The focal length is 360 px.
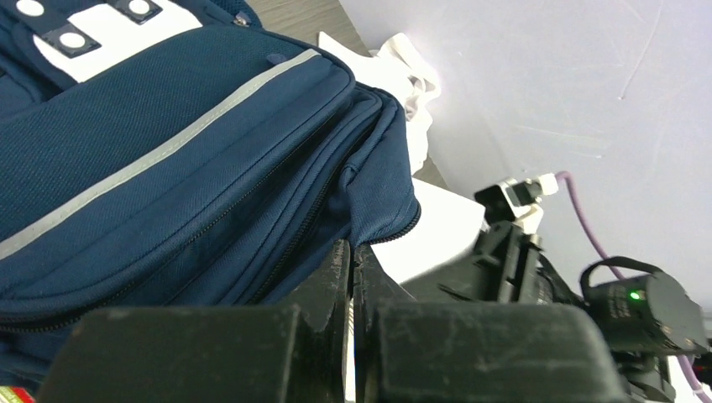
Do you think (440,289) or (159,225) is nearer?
(159,225)

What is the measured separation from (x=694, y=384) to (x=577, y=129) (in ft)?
1.18

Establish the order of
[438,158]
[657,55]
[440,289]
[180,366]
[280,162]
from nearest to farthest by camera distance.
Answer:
1. [180,366]
2. [280,162]
3. [440,289]
4. [657,55]
5. [438,158]

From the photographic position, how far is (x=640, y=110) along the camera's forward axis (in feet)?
1.66

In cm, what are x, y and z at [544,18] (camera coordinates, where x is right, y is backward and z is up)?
(26.6, -50.7, 26.1)

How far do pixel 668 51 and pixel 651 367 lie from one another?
0.39 metres

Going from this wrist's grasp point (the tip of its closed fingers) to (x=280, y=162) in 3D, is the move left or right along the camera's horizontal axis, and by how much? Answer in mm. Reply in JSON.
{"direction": "left", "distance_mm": 36}

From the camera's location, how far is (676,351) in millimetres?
261

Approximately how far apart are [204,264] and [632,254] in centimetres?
72.1

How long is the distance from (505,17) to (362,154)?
0.48 metres

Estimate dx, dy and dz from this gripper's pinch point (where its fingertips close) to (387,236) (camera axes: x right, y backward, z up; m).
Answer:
(0.016, -0.006, 0.004)

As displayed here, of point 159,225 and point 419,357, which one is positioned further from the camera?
point 159,225

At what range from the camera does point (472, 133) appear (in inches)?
26.07

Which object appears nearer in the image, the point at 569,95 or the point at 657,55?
the point at 657,55

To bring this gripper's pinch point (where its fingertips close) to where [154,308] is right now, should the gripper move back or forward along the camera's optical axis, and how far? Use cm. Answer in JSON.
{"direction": "back", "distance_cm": 11.5}

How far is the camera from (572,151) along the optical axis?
58.5cm

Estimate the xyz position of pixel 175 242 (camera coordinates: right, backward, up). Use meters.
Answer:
(-0.074, -0.148, -0.016)

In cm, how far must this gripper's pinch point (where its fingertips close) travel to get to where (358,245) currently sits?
1.6

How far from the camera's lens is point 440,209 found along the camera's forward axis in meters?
0.30

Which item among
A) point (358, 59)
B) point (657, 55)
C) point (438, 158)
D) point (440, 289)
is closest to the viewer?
point (440, 289)

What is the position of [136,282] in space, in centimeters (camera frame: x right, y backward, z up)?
(-8.7, -14.3, -3.1)

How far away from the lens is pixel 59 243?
13.9cm

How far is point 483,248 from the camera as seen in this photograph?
1.001 ft

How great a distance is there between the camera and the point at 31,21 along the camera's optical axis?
0.22 meters

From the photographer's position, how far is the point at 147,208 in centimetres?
15.4

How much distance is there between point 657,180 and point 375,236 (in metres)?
0.60

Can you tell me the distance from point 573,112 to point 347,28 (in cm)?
39.6
